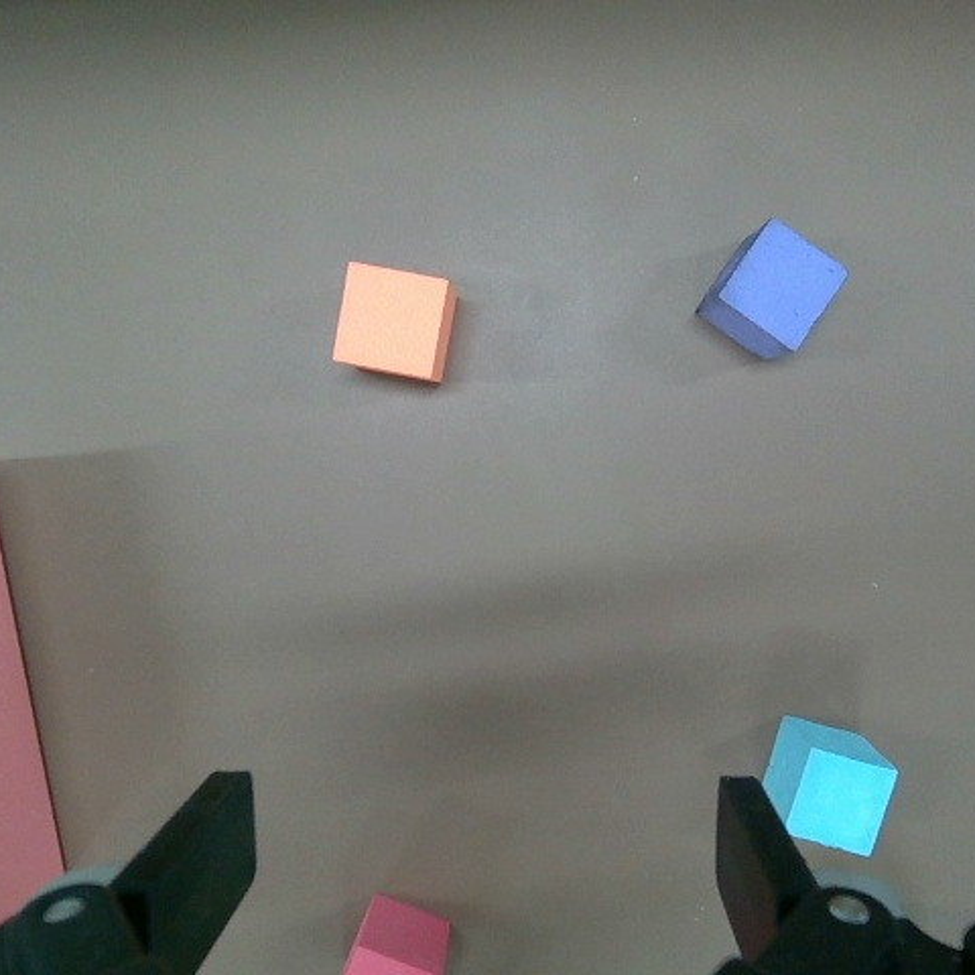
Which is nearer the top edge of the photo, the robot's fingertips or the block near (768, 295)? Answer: The block near (768, 295)
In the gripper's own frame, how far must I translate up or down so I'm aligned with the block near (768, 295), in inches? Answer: Up 6.1 inches
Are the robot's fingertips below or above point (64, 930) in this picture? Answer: Above
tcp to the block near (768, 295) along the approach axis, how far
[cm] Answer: 32.0 centimeters
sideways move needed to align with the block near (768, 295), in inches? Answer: Right 5.8 inches
